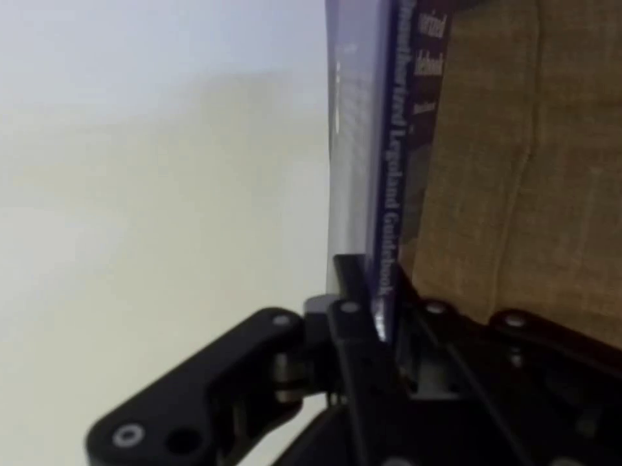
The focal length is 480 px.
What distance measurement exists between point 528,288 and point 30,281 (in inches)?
17.43

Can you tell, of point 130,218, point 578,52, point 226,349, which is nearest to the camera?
point 226,349

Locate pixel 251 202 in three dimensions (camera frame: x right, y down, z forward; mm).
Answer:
(-61, -31, 482)

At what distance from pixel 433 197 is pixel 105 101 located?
1.005ft

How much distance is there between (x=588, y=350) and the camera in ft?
0.370

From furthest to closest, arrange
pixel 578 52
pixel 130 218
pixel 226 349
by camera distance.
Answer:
pixel 130 218 > pixel 578 52 > pixel 226 349

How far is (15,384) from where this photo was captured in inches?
17.40

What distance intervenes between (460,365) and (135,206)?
38.8 centimetres

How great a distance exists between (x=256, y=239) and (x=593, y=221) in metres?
0.299

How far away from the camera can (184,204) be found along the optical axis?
450 millimetres

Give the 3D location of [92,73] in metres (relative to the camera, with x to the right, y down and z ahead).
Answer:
(-0.183, -0.134, 0.386)

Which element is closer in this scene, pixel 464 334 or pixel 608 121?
pixel 464 334

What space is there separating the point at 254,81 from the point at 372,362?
38.9 cm

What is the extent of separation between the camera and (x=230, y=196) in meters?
0.469

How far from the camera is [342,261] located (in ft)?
0.529

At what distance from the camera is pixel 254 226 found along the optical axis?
19.44 inches

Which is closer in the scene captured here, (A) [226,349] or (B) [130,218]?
(A) [226,349]

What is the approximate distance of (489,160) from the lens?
415mm

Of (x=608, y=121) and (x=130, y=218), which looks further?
(x=130, y=218)

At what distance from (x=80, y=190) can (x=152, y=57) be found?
0.133 m

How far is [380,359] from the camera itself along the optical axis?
0.098m

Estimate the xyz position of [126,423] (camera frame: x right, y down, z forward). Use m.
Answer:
(-0.033, 0.034, 0.083)

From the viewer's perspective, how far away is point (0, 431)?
0.451 m
